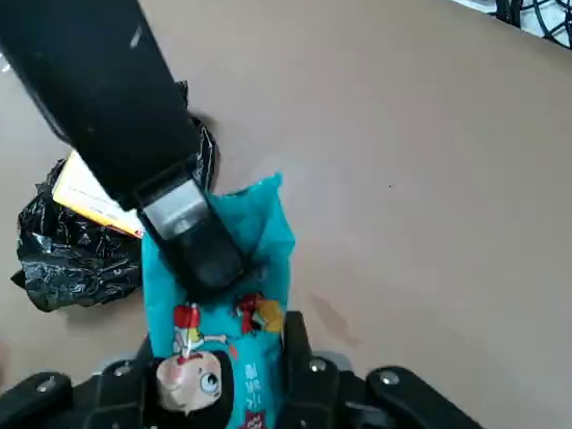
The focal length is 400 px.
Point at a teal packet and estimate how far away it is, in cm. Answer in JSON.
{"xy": [217, 348], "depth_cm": 12.7}
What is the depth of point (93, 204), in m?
0.615
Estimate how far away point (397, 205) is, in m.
0.543
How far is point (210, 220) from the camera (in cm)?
12.7
